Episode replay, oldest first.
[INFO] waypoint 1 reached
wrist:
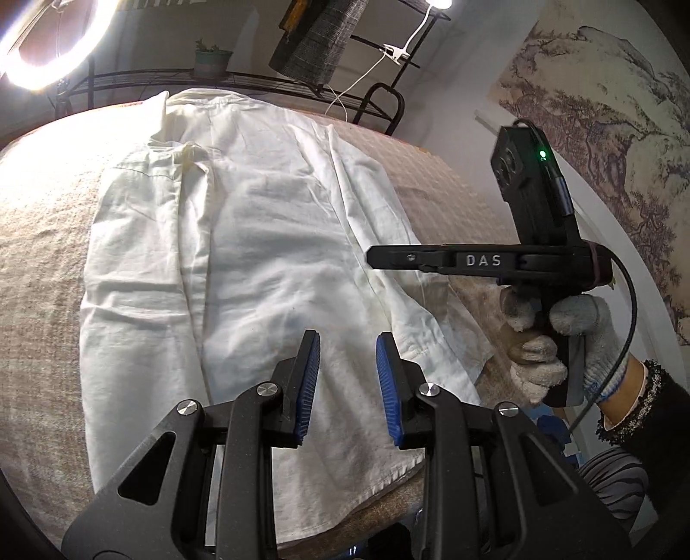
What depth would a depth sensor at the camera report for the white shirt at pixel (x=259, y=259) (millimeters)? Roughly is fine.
203
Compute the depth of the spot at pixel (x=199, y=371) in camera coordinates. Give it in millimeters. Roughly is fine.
135
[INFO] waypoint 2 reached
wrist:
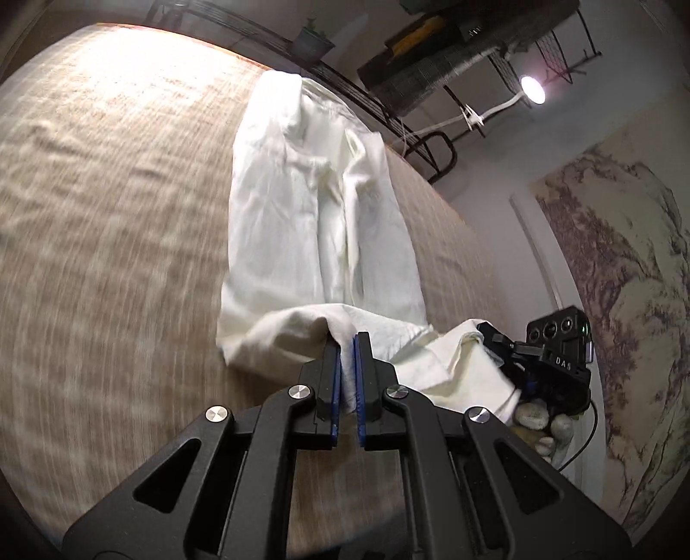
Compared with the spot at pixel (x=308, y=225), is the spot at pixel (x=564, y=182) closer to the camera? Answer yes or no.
no
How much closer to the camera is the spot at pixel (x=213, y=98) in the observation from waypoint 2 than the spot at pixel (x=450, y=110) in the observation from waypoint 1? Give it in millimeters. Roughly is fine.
882
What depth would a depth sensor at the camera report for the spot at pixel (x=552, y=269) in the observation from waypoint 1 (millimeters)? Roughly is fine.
109
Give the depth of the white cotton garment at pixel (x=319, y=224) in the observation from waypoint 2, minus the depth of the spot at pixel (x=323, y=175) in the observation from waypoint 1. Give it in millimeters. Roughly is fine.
-58
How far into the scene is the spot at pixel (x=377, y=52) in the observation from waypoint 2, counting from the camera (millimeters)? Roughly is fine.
1003
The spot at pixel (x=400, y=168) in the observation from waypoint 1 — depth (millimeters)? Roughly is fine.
479
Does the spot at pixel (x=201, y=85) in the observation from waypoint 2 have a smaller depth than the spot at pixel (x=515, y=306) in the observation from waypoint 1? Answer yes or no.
no
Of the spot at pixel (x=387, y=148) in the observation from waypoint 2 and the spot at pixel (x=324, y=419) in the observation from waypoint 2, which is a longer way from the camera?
spot at pixel (x=387, y=148) in the observation from waypoint 2
